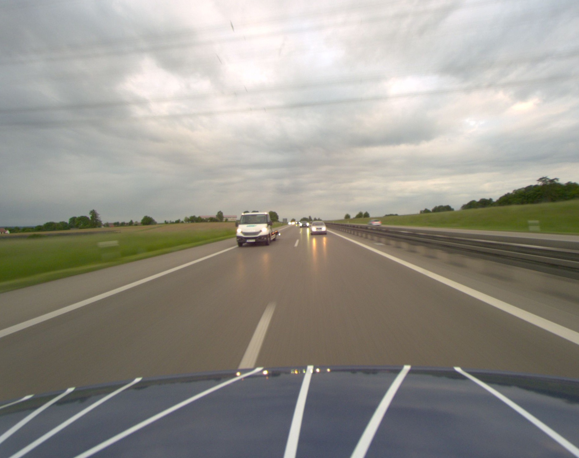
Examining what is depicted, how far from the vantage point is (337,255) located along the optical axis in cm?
1313

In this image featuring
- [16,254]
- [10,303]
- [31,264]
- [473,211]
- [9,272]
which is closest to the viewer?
[10,303]

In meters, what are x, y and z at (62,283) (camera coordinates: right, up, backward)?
(-6.99, -1.67, -9.54)

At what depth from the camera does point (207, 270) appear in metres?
10.5

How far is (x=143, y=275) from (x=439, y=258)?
37.3 ft

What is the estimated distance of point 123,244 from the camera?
17.0 meters

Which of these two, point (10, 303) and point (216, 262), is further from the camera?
point (216, 262)

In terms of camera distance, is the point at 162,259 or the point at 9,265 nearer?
the point at 9,265

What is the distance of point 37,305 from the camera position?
22.6 feet

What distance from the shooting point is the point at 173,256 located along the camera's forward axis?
1577 cm

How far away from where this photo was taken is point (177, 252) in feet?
57.8

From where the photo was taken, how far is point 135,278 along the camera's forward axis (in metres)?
9.54

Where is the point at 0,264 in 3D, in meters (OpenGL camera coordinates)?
(-9.89, -1.21, -10.73)

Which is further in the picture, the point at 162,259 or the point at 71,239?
the point at 71,239

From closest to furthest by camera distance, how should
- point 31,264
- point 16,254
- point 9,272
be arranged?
point 9,272
point 31,264
point 16,254

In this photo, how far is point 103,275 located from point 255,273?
5617mm

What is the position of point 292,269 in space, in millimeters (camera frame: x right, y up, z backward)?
(169, -1363, -9706)

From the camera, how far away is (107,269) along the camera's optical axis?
38.6 feet

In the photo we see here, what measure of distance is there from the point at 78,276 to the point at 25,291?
188cm

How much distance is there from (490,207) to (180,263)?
50750 mm

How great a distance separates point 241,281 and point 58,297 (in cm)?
438

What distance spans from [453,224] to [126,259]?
4085 centimetres

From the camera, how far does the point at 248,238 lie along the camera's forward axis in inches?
710
